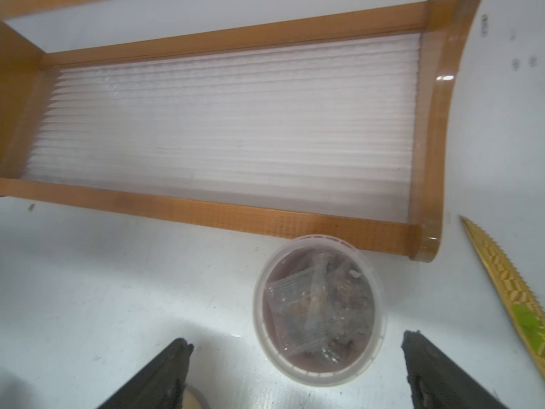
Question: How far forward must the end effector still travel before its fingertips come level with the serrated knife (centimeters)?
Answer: 4.7 cm

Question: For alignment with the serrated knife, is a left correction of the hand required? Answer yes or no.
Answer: no

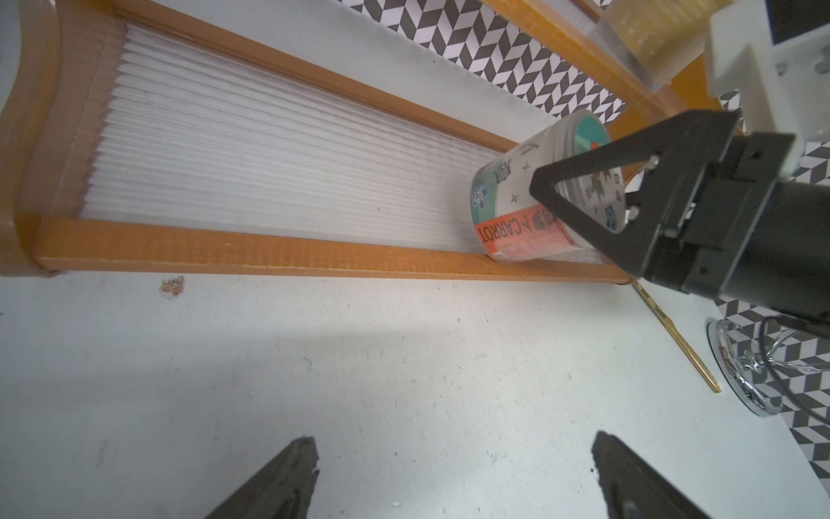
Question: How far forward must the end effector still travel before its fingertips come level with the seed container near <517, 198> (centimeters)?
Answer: 14.1 cm

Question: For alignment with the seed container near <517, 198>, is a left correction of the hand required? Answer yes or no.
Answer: no

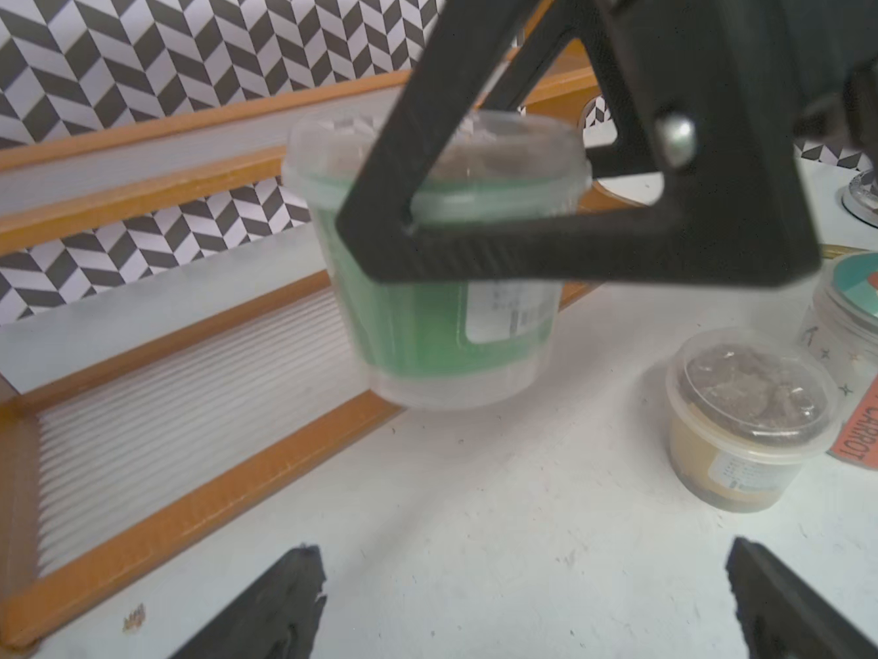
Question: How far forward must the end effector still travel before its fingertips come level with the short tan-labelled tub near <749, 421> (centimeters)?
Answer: 9.5 cm

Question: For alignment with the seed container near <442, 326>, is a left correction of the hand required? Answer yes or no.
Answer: yes

